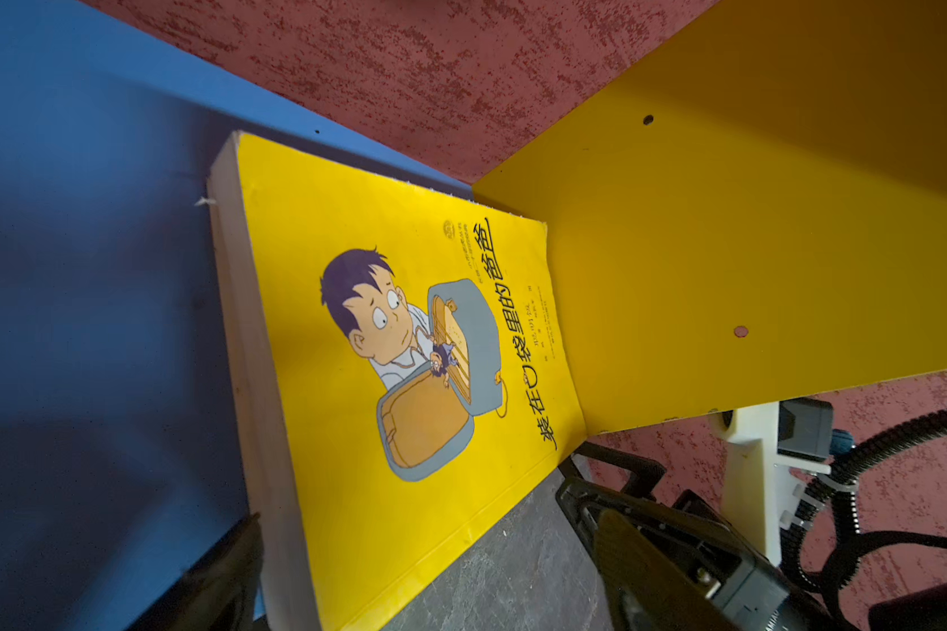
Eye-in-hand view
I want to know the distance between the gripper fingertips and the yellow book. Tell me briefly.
Measured at the fingertips, my distance to the yellow book is 5.2 cm.

